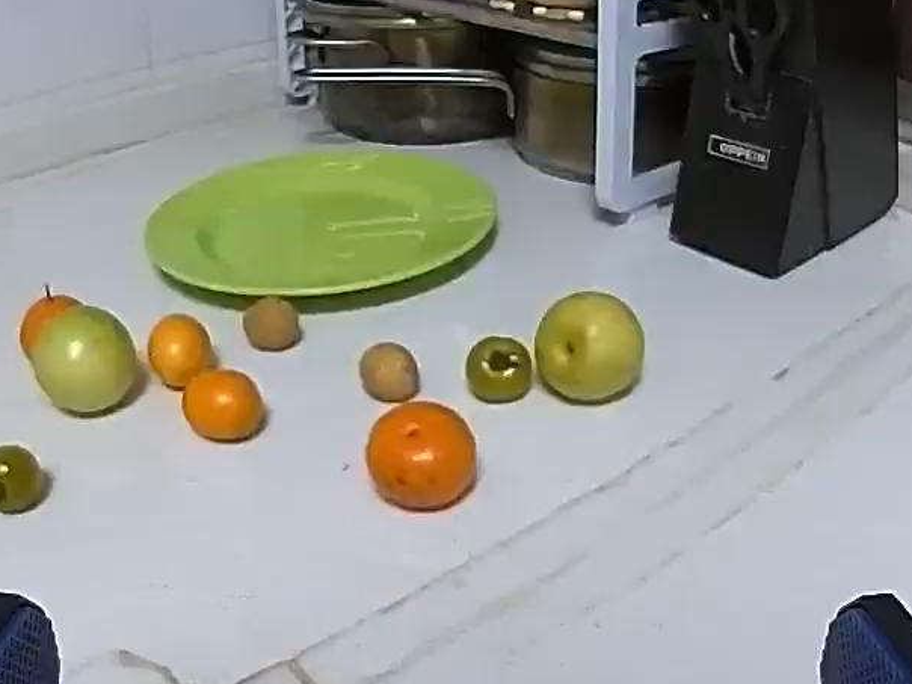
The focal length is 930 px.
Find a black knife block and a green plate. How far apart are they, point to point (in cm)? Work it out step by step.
Black knife block: at (791, 159), depth ≈ 49.5 cm
Green plate: at (322, 219), depth ≈ 60.9 cm
Gap across the image ≈ 27.7 cm
Depth gap = 60.9 − 49.5 = 11.4 cm
Straight-line distance = √(gap across the image² + depth gap²) = √(27.7² + 11.4²) = 30.0 cm
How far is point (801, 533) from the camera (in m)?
0.34
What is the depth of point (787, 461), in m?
0.38
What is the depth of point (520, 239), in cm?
58.2
